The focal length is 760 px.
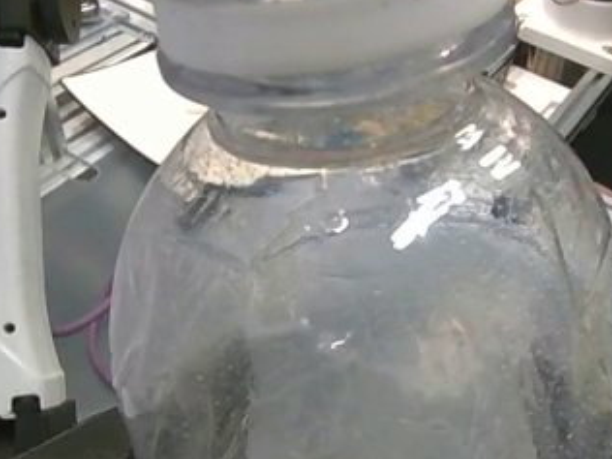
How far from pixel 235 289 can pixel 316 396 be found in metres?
0.013

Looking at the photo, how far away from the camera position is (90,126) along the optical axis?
2.632 feet

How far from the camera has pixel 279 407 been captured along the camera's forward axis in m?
0.075

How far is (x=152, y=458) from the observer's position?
0.086 meters

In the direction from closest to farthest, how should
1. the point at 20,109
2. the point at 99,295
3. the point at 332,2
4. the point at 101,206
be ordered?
the point at 332,2
the point at 20,109
the point at 99,295
the point at 101,206

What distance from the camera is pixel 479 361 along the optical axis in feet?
0.249

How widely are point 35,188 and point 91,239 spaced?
0.276 metres

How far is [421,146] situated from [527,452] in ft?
0.114

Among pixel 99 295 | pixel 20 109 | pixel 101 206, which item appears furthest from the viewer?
pixel 101 206

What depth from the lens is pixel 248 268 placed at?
0.251 feet

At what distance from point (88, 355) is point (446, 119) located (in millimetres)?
562

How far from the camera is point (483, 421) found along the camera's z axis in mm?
76

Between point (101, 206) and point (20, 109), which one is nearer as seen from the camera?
point (20, 109)

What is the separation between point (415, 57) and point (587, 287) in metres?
0.035

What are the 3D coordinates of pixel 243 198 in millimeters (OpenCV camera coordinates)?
(-6, -3, 78)

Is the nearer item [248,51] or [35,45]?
[248,51]

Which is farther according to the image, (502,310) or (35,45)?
(35,45)

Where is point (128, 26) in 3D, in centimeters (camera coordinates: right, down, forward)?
(-20.9, -24.2, 94.7)

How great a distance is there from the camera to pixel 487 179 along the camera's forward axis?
0.261 feet

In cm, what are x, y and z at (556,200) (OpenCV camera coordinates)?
(2.9, -0.3, 8.4)

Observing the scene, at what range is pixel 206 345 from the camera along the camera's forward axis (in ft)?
0.257

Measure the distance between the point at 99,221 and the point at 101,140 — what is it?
117 millimetres

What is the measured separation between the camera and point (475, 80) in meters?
0.081
